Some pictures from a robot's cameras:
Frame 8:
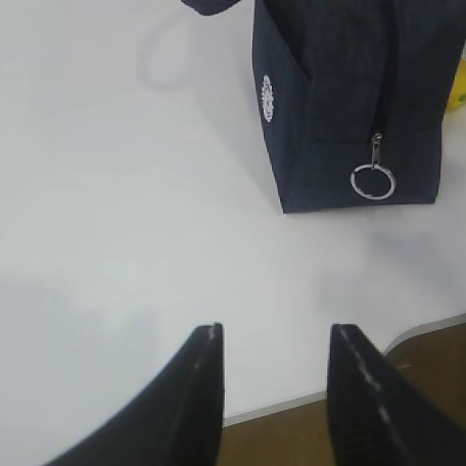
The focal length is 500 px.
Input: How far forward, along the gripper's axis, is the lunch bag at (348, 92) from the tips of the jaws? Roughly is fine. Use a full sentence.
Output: The along-axis distance from the fingertips to the lunch bag at (348, 92) works out to 21 centimetres.
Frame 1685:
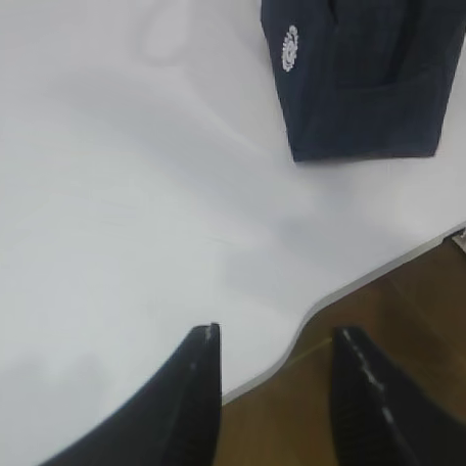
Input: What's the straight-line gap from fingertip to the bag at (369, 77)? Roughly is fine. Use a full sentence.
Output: The straight-line distance between the gripper tips and the bag at (369, 77) is 28 centimetres.
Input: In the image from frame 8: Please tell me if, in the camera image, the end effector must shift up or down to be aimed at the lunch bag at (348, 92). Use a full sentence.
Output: Judging by the wrist camera, the tool tip reaches alignment with the lunch bag at (348, 92) by moving up.
